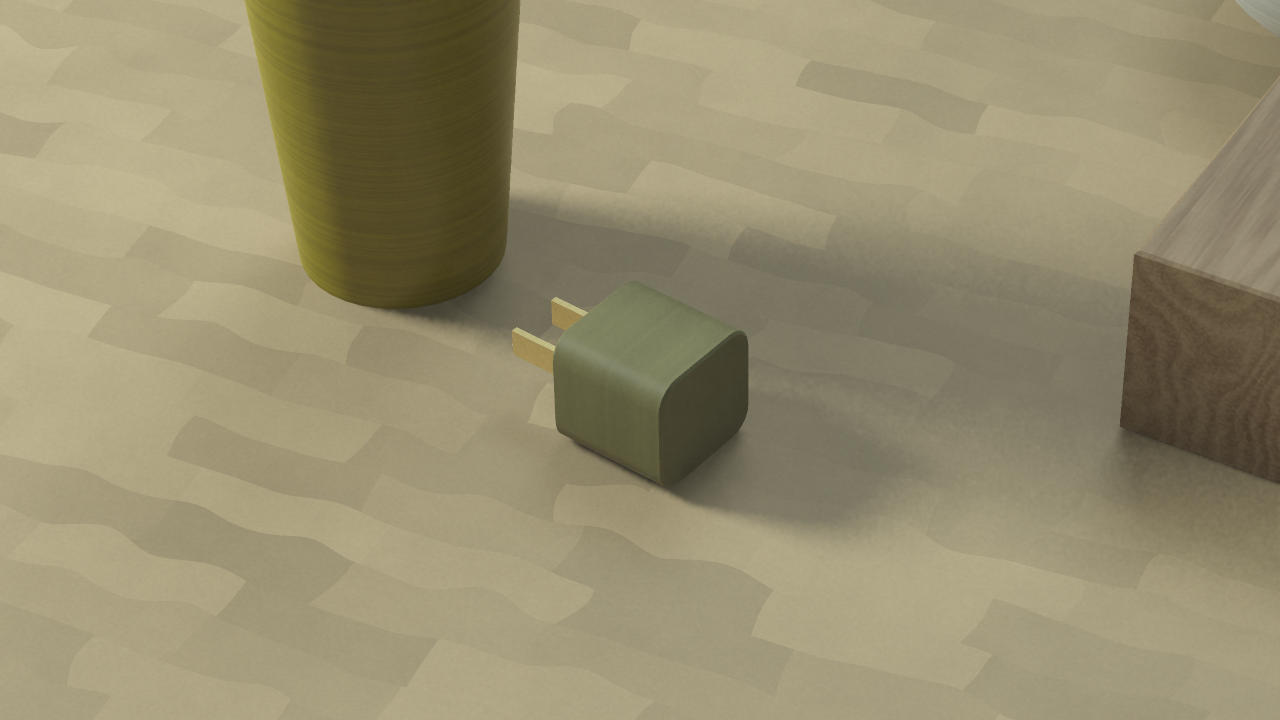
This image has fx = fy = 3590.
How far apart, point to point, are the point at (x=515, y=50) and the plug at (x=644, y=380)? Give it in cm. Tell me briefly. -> Looks like 8.5 centimeters.
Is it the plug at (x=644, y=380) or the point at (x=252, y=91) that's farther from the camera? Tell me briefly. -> The more distant is the point at (x=252, y=91).
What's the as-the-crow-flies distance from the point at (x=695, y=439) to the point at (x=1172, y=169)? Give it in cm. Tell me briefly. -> Estimated: 14.9 centimeters.
